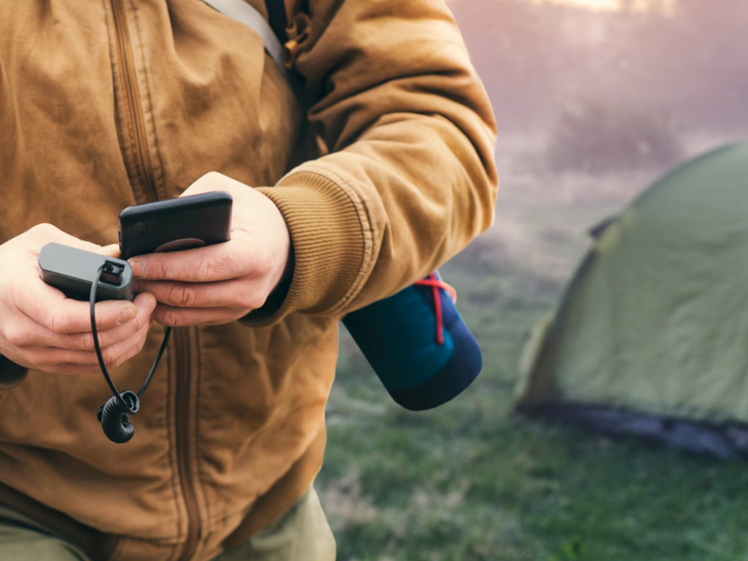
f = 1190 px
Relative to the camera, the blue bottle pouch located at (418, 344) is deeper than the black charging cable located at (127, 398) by 222 mm.
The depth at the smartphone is 811 mm.
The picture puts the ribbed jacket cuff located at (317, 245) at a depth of 917 mm.
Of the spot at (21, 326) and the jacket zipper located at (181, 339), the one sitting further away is the jacket zipper located at (181, 339).
